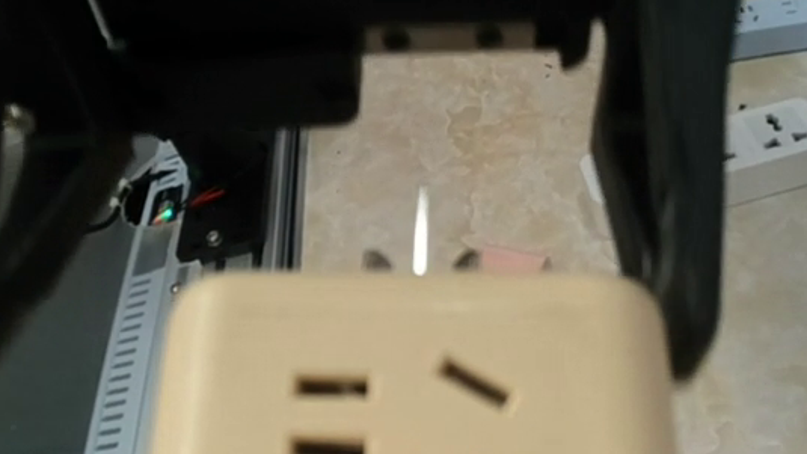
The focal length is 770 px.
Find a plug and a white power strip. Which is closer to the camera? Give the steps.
Plug: pixel (371, 430), depth: about 7.1 cm
White power strip: pixel (780, 145), depth: about 44.0 cm
Depths: 7.1 < 44.0
Answer: plug
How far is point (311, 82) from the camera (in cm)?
15.4
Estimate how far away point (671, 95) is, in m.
0.094
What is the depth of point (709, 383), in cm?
38.5
